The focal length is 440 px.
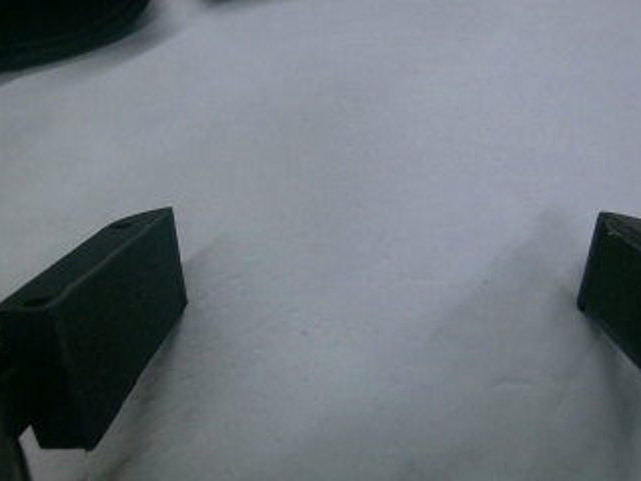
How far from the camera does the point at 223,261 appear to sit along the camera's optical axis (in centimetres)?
10.4

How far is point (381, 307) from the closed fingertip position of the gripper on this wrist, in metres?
0.019

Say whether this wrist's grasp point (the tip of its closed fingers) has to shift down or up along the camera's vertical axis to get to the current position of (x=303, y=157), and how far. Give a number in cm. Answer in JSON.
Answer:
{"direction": "up", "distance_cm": 2.4}

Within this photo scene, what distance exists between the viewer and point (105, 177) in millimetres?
115

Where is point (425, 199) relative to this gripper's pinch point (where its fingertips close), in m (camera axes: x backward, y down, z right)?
(0.002, -0.012, 0.008)

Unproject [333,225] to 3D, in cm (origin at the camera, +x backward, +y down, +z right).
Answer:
(-10.6, -0.4, 0.3)

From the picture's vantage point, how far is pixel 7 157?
119 mm

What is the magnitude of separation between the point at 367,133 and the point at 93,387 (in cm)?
8.6

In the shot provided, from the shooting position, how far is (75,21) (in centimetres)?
13.6

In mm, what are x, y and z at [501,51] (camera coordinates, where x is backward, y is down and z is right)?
(-127, -58, 55)

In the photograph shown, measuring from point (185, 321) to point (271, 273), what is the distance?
21 mm

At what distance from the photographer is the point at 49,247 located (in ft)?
0.354

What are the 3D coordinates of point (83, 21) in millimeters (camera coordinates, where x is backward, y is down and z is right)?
(-136, -66, -71)

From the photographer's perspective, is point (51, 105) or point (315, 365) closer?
point (315, 365)

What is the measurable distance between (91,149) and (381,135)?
77 mm

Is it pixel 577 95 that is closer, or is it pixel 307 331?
pixel 307 331

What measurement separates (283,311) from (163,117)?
2.57 inches

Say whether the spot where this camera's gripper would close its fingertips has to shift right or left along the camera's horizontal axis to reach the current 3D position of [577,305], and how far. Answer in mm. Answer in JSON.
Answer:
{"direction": "right", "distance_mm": 40}

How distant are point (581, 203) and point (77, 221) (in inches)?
4.95

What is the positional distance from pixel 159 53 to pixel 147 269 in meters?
0.082

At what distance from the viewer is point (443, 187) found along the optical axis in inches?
4.30

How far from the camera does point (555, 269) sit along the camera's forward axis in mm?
99

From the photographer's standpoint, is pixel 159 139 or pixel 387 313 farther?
pixel 159 139

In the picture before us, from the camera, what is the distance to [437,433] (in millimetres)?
86

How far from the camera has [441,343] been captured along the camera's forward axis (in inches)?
3.66
